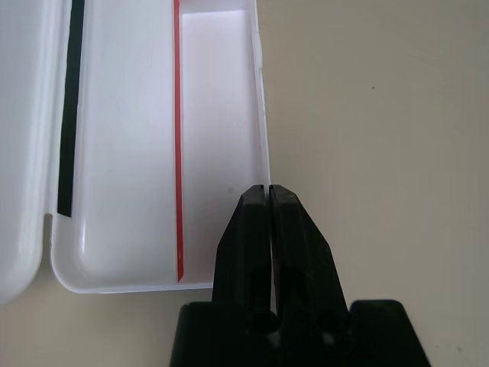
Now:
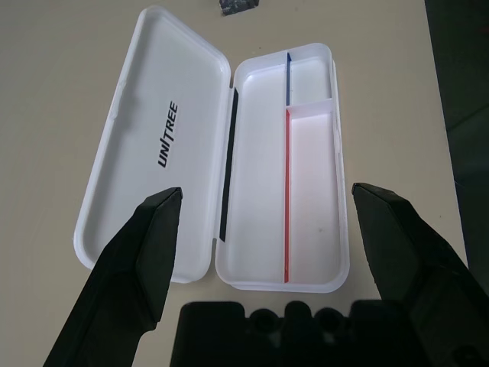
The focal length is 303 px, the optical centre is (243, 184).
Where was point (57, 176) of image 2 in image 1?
out of view
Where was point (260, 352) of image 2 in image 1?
on the gripper
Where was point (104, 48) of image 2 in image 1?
out of view
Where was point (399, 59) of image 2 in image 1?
out of view
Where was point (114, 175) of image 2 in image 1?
out of view
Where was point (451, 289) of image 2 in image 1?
on the gripper
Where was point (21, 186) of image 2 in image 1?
out of view
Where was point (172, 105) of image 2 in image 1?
out of view
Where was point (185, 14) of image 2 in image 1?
out of view
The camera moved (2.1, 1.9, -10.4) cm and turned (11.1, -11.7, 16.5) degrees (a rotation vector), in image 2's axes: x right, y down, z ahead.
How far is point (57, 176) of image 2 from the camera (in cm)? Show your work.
Match in image 1: out of view, so can't triangulate
Estimated depth: about 31.6 cm
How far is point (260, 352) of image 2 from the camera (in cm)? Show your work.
Match in image 1: it moves with the camera, so can't triangulate
Estimated depth: about 5.6 cm
